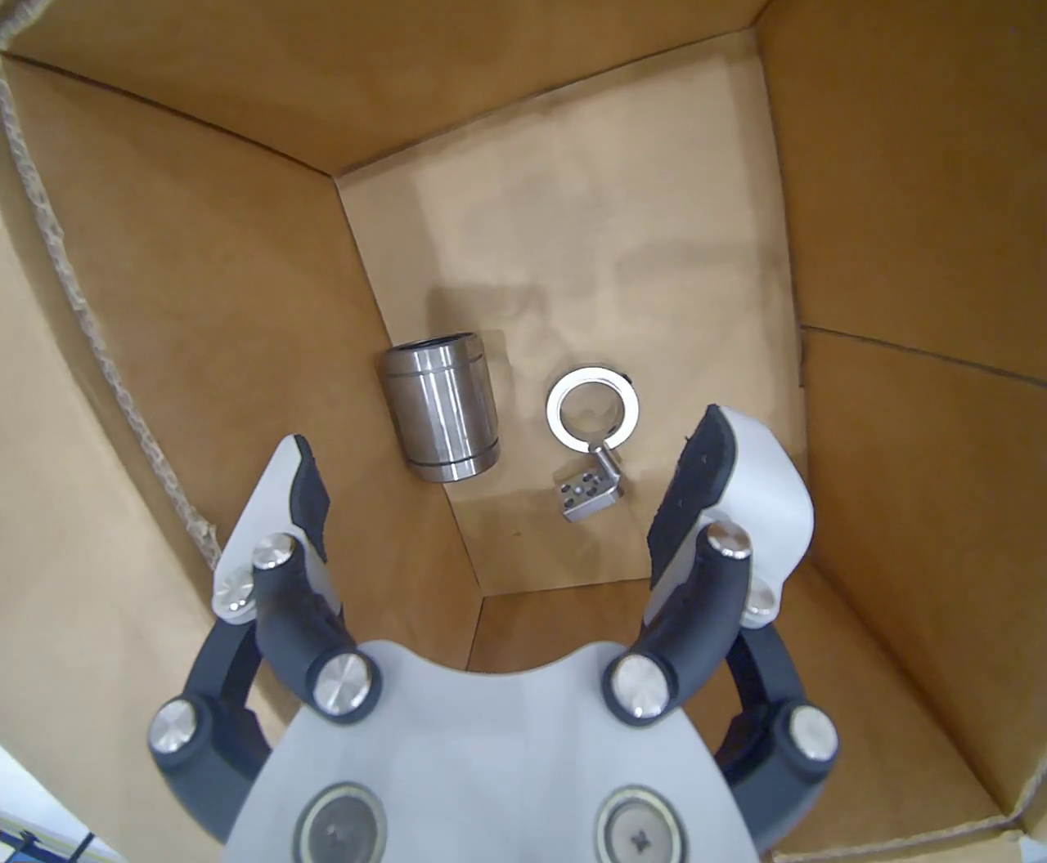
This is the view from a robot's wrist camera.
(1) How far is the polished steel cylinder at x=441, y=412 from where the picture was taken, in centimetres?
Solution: 18.8 cm or so.
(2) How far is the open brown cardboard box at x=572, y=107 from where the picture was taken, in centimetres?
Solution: 18.2 cm or so.
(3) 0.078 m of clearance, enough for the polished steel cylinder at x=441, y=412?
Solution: yes
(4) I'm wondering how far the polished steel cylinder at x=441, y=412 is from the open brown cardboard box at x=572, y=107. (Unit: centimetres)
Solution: Roughly 16.1 cm in a straight line.
